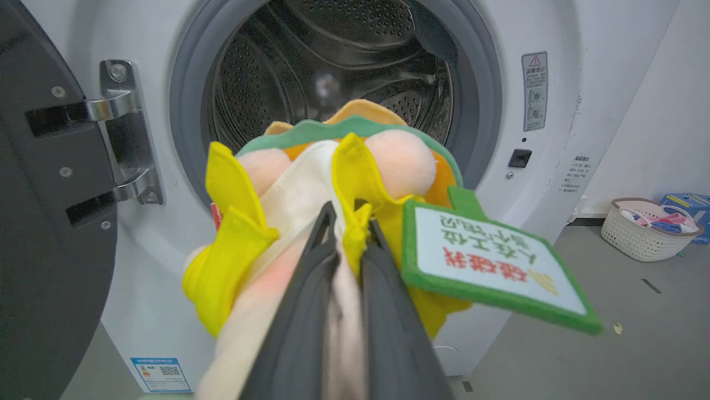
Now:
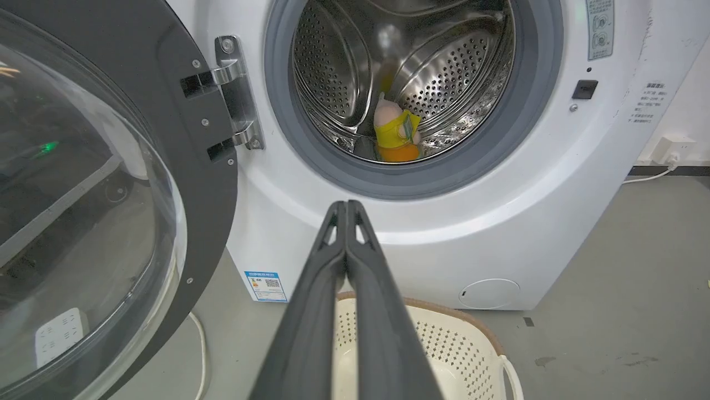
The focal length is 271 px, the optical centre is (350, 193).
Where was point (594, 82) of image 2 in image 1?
[529, 152]
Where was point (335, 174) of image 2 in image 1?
hidden
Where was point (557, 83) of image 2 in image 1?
[495, 150]
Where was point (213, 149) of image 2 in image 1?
[79, 208]
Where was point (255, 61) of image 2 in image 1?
[157, 94]
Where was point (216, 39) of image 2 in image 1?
[102, 62]
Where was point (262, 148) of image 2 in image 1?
[160, 202]
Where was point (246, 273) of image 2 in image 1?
[133, 360]
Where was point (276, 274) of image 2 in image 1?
[175, 360]
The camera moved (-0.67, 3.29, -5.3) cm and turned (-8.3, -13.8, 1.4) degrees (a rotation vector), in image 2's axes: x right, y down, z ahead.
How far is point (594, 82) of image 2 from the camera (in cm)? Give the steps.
Match in image 1: (529, 152)
Lens distortion: too large to triangulate
Depth ~ 29.5 cm
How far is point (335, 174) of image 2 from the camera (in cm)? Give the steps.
Match in image 1: hidden, so can't triangulate
Depth ~ 40.8 cm
